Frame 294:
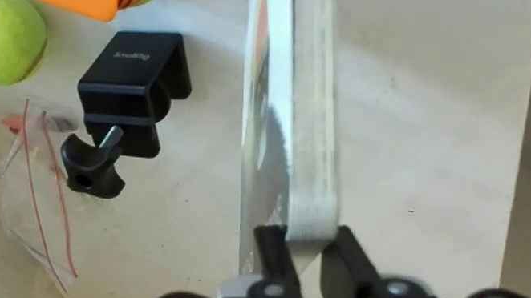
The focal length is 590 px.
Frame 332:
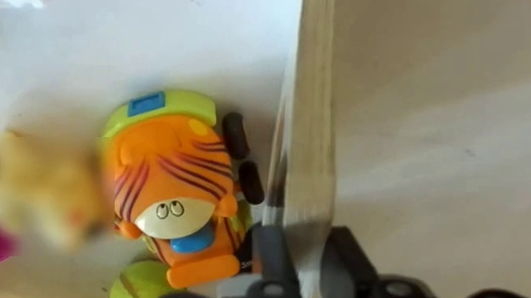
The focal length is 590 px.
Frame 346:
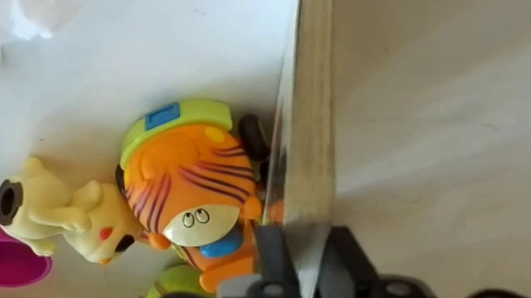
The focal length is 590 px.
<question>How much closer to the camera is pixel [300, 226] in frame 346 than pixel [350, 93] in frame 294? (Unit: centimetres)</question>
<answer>24.6</answer>
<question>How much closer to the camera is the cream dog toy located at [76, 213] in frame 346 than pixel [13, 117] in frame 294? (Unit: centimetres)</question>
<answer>15.0</answer>
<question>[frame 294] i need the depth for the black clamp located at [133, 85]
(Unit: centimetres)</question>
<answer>35.7</answer>
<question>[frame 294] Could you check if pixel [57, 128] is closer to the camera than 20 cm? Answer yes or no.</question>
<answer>no</answer>
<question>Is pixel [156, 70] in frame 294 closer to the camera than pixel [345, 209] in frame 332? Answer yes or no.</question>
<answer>yes</answer>
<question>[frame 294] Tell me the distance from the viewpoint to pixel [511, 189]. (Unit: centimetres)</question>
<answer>42.7</answer>
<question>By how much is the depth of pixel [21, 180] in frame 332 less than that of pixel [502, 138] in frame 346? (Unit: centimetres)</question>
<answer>10.4</answer>
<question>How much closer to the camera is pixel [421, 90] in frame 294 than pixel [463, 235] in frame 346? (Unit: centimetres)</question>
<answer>13.7</answer>
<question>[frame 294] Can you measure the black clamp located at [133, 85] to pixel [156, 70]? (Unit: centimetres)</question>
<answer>2.1</answer>
